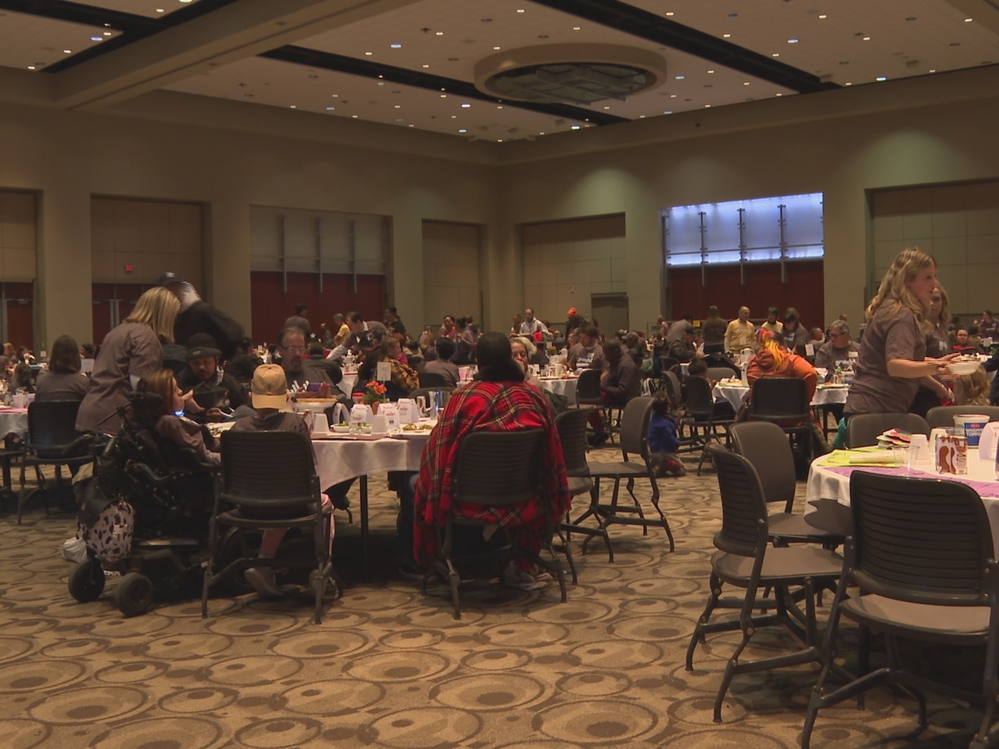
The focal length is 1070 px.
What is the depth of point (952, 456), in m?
3.805
